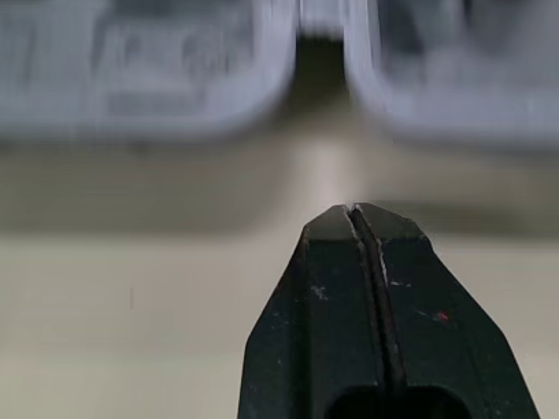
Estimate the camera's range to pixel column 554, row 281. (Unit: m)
about 0.092 m
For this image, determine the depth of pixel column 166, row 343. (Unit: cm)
about 9.5 cm
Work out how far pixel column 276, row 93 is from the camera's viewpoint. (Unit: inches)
about 3.5 in
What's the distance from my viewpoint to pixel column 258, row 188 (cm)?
about 9.9 cm
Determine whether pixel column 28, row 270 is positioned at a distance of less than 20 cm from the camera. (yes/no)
yes
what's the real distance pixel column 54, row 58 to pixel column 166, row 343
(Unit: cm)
about 5.7 cm
